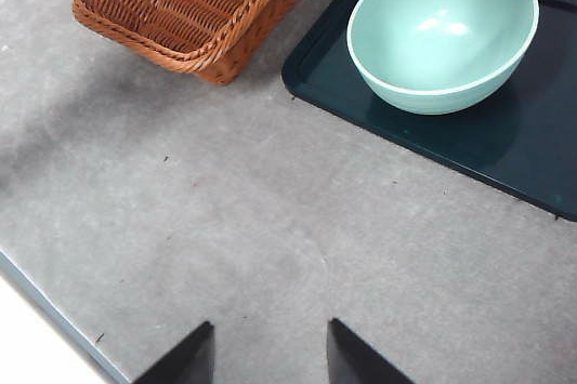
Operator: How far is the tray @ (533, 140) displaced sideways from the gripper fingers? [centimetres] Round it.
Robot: 18 centimetres to the right, roughly.
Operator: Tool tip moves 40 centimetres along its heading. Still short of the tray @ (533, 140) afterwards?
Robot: Nope
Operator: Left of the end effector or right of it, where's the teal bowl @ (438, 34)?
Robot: Looks like right.
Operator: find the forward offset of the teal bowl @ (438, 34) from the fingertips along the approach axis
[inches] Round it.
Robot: About 12 inches along the axis.
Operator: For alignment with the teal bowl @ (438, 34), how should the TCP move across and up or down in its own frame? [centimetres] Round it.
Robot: Move 13 centimetres to the right and 7 centimetres up.
